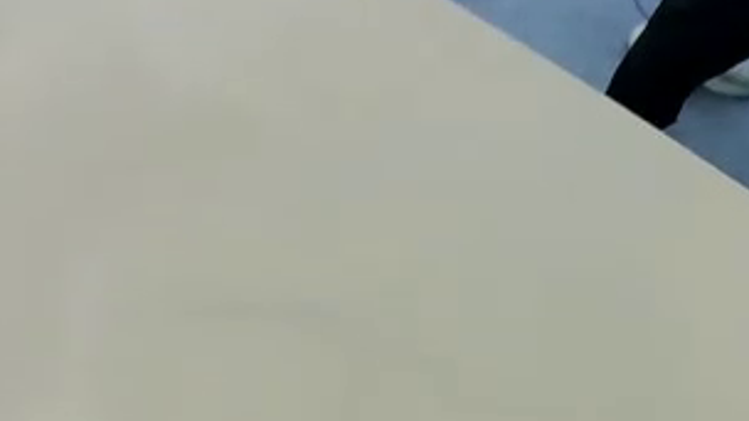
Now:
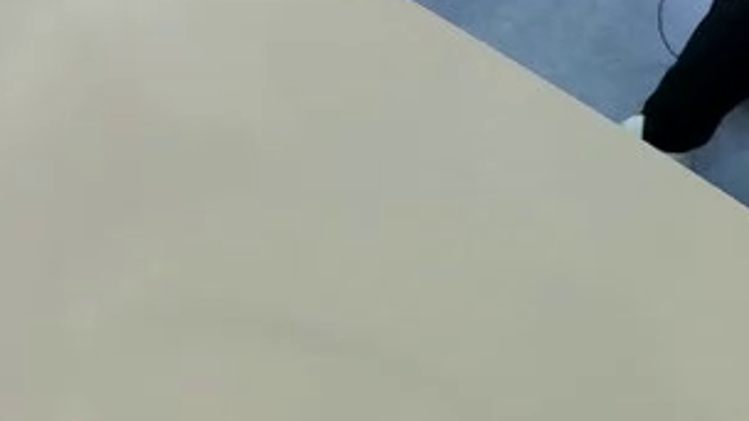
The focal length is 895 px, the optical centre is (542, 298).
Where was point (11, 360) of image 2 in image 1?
[12, 353]
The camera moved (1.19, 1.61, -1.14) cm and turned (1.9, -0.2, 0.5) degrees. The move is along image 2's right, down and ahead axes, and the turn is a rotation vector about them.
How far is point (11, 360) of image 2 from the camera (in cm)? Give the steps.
Same point in image 1: (12, 353)
Lens distortion: too large to triangulate
Estimated depth ≈ 61.2 cm
